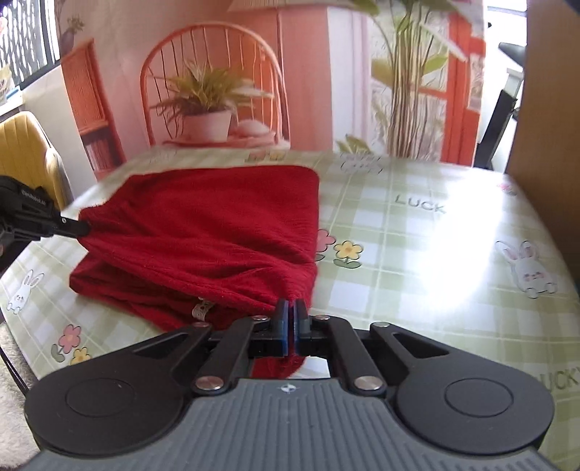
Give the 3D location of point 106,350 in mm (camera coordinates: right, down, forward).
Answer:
(-180, 104, 205)

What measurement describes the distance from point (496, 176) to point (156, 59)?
810 millimetres

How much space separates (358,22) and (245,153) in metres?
0.380

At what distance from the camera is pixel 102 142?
2.219 feet

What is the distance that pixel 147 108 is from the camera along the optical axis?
1.973 feet

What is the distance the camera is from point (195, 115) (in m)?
0.605

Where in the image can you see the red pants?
[218,224]

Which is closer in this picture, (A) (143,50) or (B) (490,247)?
(B) (490,247)

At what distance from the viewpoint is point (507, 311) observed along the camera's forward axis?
0.195m

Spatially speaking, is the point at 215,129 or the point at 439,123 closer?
the point at 439,123

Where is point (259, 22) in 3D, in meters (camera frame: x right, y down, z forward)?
(-0.067, -0.479, 0.438)

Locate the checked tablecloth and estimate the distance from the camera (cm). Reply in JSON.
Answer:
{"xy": [416, 231], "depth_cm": 29.6}

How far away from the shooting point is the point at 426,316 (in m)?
0.211

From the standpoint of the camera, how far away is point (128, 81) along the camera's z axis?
0.545m

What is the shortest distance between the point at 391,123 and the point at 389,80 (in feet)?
0.348

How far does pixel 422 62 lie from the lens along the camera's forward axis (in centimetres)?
44.1

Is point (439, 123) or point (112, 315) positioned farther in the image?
point (439, 123)

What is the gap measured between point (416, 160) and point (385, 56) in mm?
251

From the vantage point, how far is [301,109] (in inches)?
22.52
